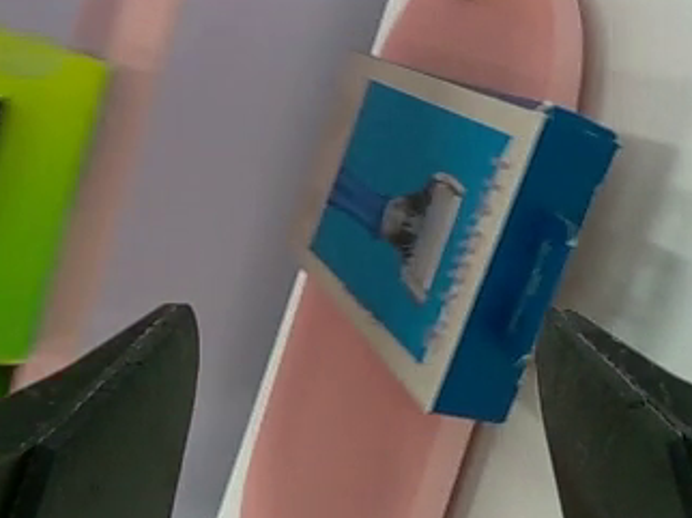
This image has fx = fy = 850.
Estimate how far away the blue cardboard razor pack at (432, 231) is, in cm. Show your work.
Physical span: about 11.0 cm
Edges: (381, 355), (489, 93)
Apparent span = sqrt((489 - 381)^2 + (355 - 93)^2) = 283 px
Distance = focal length * physical span / apparent span = 850 * 11.0 / 283 = 33.0 cm
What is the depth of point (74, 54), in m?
0.253
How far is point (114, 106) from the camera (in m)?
0.268
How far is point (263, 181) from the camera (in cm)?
61.2
